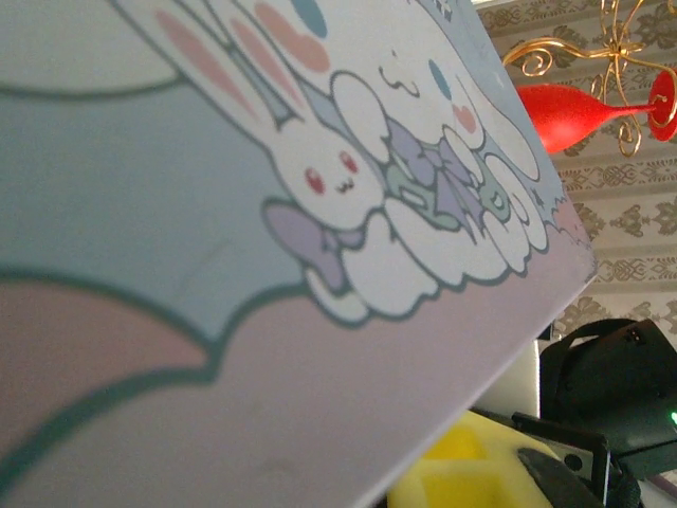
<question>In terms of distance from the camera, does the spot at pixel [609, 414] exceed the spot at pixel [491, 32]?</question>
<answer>No</answer>
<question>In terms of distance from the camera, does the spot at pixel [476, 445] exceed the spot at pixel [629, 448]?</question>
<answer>No</answer>
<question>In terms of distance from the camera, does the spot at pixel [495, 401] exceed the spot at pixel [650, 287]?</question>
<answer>No</answer>
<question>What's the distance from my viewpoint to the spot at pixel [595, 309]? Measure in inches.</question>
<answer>23.7 inches</answer>
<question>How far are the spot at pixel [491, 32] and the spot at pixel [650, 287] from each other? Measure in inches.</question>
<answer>18.3 inches</answer>
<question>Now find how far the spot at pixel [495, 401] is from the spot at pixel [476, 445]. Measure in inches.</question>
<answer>5.0 inches</answer>
